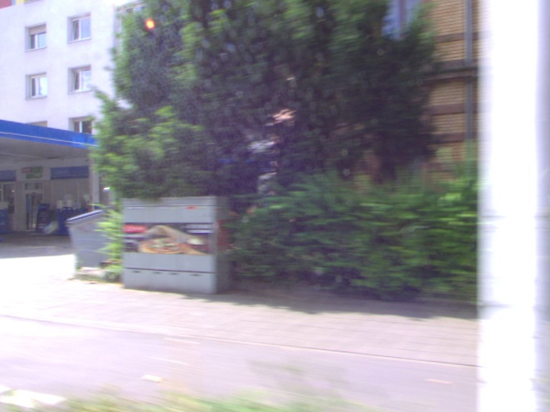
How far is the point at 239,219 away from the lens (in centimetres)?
1022

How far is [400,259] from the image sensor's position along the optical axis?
784 cm

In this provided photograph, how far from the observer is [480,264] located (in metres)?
7.35

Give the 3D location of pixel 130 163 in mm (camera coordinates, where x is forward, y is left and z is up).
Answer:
(9851, 2562, 708)

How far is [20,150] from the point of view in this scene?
1125 inches

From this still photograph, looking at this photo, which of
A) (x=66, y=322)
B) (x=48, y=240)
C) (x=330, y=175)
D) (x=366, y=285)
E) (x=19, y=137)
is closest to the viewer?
(x=66, y=322)

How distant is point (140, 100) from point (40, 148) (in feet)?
65.7

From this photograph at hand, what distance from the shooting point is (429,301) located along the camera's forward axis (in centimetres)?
784

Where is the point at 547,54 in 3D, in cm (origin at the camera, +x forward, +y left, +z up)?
(200, -101, 54)

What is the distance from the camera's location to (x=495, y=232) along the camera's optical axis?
23.5 ft

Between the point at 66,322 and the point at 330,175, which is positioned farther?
the point at 330,175

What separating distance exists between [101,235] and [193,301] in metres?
5.01

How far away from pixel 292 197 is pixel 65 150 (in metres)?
23.0

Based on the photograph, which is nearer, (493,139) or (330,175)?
(330,175)

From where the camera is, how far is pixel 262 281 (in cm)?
922

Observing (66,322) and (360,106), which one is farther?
(360,106)

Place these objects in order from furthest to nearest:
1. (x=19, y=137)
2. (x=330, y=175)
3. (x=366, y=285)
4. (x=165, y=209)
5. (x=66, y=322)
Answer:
(x=19, y=137), (x=165, y=209), (x=330, y=175), (x=366, y=285), (x=66, y=322)

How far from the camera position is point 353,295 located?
8.39m

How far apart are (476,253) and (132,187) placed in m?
5.92

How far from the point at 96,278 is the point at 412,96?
6956 mm

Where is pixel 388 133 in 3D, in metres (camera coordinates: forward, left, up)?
(8.67, -1.80, 1.10)

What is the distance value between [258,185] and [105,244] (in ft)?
17.7

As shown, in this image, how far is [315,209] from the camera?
8346 millimetres
